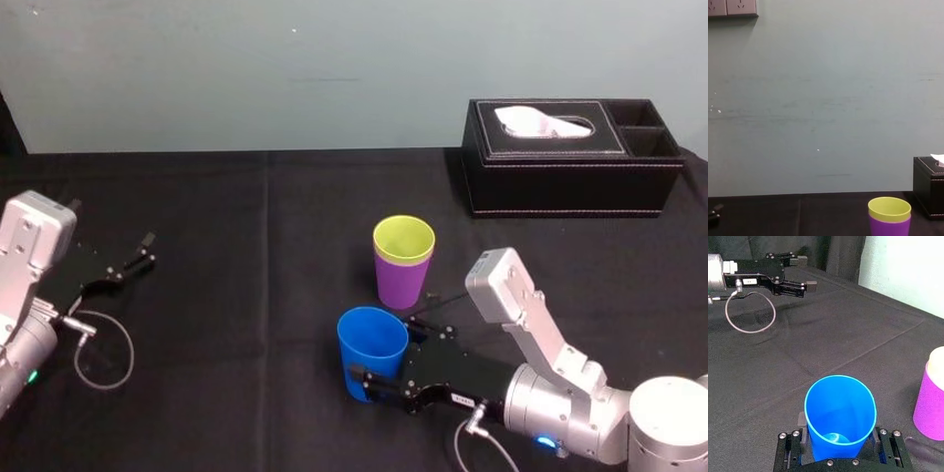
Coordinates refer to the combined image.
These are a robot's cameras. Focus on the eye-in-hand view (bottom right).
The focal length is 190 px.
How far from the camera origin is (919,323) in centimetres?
42.6

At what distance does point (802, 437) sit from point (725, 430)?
5.08 inches

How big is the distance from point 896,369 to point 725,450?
0.260 meters

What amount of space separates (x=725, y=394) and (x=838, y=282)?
19.88 inches

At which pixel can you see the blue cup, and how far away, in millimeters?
[839, 413], 191 millimeters

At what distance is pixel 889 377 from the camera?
29.7 centimetres

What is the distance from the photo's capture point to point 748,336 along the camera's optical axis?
38.7 cm

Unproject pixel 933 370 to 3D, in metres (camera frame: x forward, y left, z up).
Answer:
(0.180, -0.100, -0.015)

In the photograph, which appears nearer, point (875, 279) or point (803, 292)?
point (803, 292)

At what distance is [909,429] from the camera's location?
22.9 centimetres

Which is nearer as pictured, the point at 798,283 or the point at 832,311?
the point at 798,283

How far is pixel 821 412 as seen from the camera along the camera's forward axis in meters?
0.188

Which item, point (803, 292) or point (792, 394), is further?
point (803, 292)

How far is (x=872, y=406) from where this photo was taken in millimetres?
160

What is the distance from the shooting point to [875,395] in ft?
0.885

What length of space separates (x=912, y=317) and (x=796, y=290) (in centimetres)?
27.7

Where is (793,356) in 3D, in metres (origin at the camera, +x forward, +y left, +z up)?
(0.337, 0.056, -0.005)

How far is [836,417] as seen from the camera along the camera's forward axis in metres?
0.194
